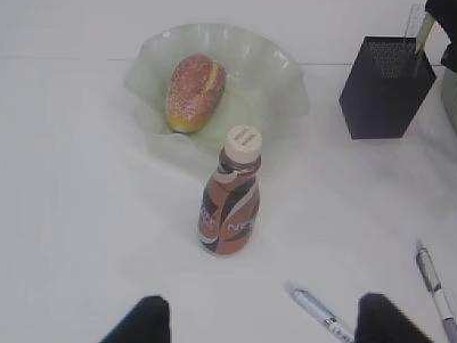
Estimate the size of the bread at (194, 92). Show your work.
Actual size ~ 9.9 cm
Opposite edges: (182, 131), (207, 56)
Size in pixels = sqrt((207 - 182)**2 + (131 - 56)**2) = 79 px
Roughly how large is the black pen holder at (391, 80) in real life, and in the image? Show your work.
Actual size ~ 13.1 cm
Opposite edges: (365, 138), (408, 38)
Size in pixels = sqrt((408 - 365)**2 + (138 - 38)**2) = 109 px
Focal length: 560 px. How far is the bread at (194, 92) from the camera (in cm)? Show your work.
Depth = focal length * actual size / size in pixels = 560 * 9.9 / 79 = 70.2 cm
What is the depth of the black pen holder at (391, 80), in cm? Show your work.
Depth = focal length * actual size / size in pixels = 560 * 13.1 / 109 = 67.3 cm
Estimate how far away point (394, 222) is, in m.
0.66
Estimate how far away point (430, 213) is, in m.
0.67
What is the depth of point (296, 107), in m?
0.68
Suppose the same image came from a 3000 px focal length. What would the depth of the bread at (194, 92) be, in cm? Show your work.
Depth = focal length * actual size / size in pixels = 3000 * 9.9 / 79 = 375.9 cm
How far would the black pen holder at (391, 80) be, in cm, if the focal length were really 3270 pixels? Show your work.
Depth = focal length * actual size / size in pixels = 3270 * 13.1 / 109 = 393.0 cm
